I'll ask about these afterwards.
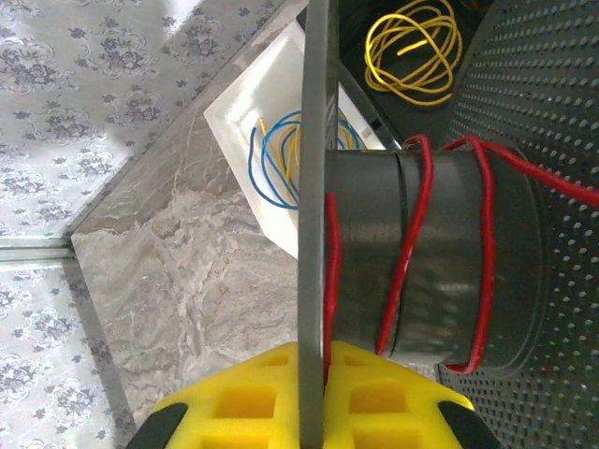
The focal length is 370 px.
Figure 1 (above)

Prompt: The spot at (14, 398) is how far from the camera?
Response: 46.9 centimetres

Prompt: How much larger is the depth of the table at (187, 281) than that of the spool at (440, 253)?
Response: 35.2 centimetres

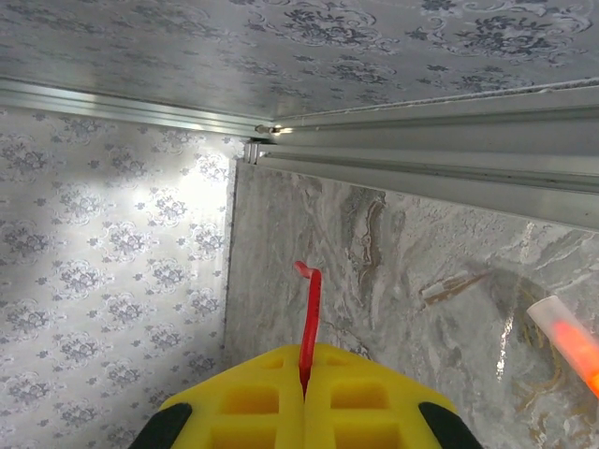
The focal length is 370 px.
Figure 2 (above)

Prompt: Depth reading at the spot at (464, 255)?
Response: 22.3 centimetres

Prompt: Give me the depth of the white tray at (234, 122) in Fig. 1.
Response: 35.9 centimetres

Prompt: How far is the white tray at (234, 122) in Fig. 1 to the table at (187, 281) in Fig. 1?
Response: 21.6 centimetres

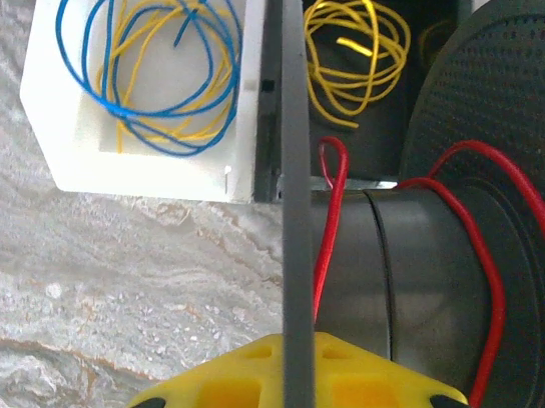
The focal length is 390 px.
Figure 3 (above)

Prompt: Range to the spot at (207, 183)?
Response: 24.5 centimetres

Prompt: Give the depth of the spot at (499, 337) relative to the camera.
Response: 10.8 centimetres

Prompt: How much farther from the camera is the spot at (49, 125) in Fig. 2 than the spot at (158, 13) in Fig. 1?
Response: 12.8 centimetres

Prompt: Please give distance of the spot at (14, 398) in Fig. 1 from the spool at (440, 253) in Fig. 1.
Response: 58.8 centimetres

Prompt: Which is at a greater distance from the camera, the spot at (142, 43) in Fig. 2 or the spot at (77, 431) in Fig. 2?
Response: The spot at (77, 431) in Fig. 2

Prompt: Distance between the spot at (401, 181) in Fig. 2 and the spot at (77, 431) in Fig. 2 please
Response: 65.7 centimetres

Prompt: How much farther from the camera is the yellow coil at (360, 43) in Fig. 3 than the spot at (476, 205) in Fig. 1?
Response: 16.9 centimetres

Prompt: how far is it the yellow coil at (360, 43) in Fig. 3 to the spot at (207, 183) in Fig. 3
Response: 15.1 centimetres

